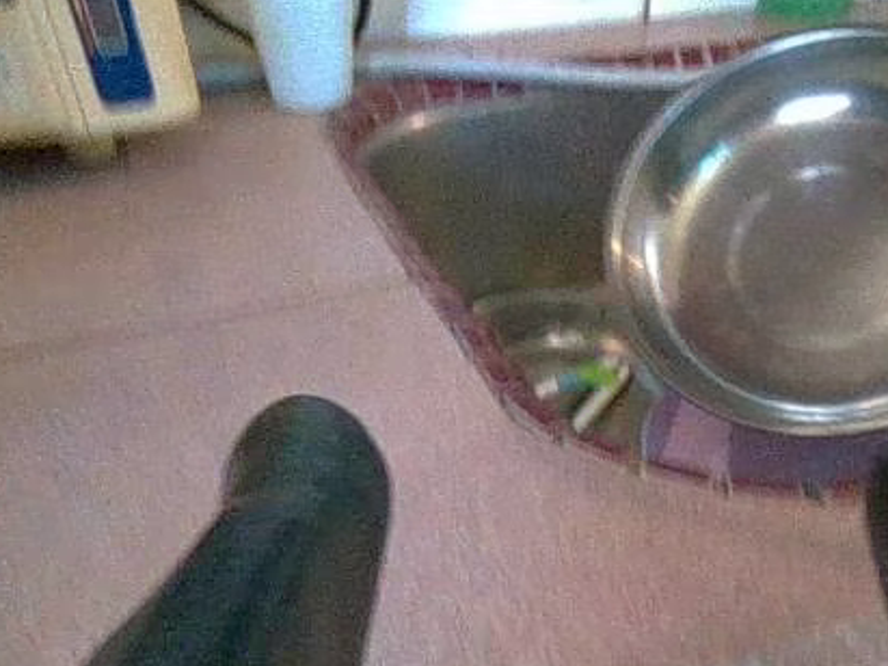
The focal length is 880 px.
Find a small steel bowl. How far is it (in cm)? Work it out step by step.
Position in the image: (815, 271)
Opposite edges: (833, 31), (833, 433)
Size in the image = 433 - 31 = 402 px
True size ≈ 14.9 cm
Distance from the camera = focal length × true size / size in the image = 880 × 14.9 / 402 = 32.6 cm
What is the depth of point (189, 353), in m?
0.251
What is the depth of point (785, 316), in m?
0.335
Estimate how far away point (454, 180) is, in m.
0.452
